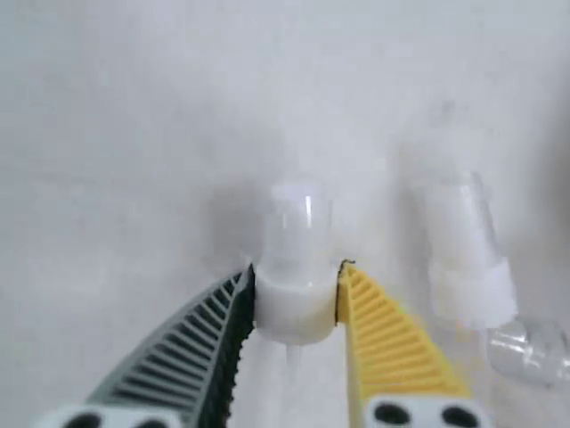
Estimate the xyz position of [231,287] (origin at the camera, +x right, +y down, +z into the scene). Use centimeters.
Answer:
(-1.3, 2.2, 11.7)

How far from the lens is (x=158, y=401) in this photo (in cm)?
7.9

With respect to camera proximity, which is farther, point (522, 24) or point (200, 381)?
point (522, 24)

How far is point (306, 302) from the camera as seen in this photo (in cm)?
11.5

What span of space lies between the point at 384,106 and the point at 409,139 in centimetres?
1.3

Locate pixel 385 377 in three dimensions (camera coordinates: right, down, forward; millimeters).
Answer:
(23, 36, 87)

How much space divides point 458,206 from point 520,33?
5.4 centimetres

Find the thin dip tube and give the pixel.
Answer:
(289, 379)

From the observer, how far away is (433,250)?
0.13 meters

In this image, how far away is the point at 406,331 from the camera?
0.330 ft

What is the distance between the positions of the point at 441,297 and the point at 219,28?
0.10m

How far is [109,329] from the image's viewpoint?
0.14 m

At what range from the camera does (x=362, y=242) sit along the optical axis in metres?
0.13

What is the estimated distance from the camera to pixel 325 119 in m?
0.12

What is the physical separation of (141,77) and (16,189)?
0.05m

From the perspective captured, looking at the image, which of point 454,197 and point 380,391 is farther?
point 454,197

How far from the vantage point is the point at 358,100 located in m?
0.12
